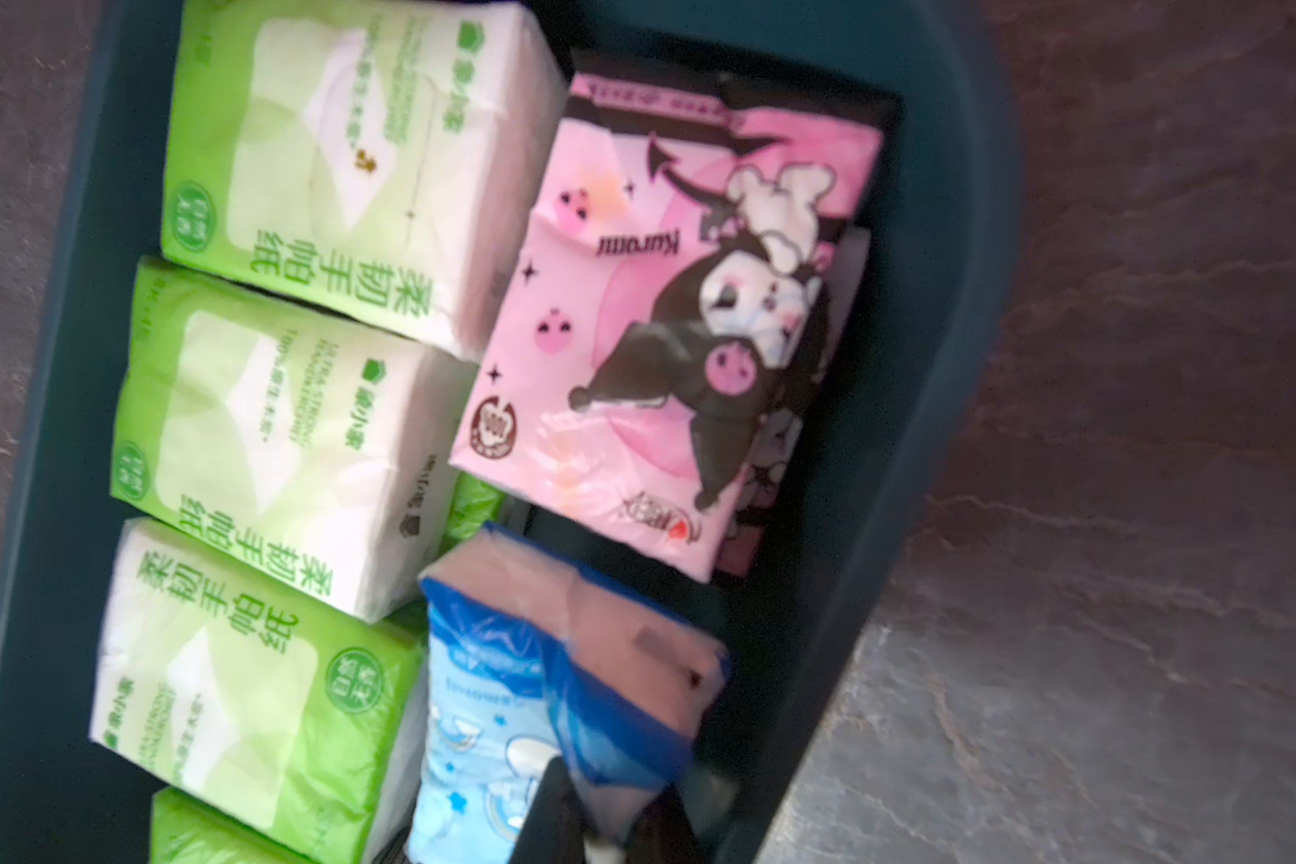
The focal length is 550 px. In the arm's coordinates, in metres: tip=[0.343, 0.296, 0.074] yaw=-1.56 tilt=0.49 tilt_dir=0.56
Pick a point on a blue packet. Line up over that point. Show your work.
Blue packet: pixel (497, 732)
Spot straight below the gripper: (602, 787)
Error right in the image: about -0.018 m
Error up in the image: about 0.009 m
Image right, in the arm's axes = (cos(yaw), sin(yaw)) = (cos(-1.56), sin(-1.56)) = (0.011, -1.000)
Image up, in the arm's axes = (-sin(yaw), cos(yaw)) = (1.000, 0.011)
Move = error right * image right + error up * image up = -0.018 * (0.011, -1.000) + 0.009 * (1.000, 0.011) = (0.009, 0.018) m
Target = tip + move = (0.343, 0.296) + (0.009, 0.018) = (0.352, 0.314) m
Length of the move = sqrt(0.009^2 + 0.018^2) = 0.02012 m
Lined up to begin with (within 0.02 m)? 0.02012 >= 0.02, so no
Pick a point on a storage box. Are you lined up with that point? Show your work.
Storage box: pixel (952, 338)
Spot straight below the gripper: (602, 787)
Error right in the image: about 0.050 m
Error up in the image: about 0.069 m
Image right, in the arm's axes = (cos(yaw), sin(yaw)) = (cos(-1.56), sin(-1.56)) = (0.011, -1.000)
Image up, in the arm's axes = (-sin(yaw), cos(yaw)) = (1.000, 0.011)
Move = error right * image right + error up * image up = 0.050 * (0.011, -1.000) + 0.069 * (1.000, 0.011) = (0.070, -0.049) m
Target = tip + move = (0.343, 0.296) + (0.070, -0.049) = (0.413, 0.247) m
Length of the move = sqrt(0.070^2 + (-0.049)^2) = 0.085 m
Lined up (within 0.02 m)? 0.085 >= 0.02, so no
